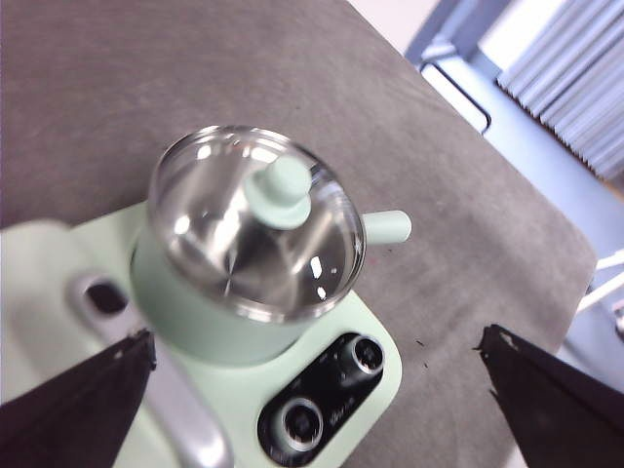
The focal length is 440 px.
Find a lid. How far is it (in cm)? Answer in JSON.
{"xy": [254, 219], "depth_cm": 29.5}
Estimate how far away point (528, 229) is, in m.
0.74
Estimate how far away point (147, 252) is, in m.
0.29
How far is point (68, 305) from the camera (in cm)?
26.7
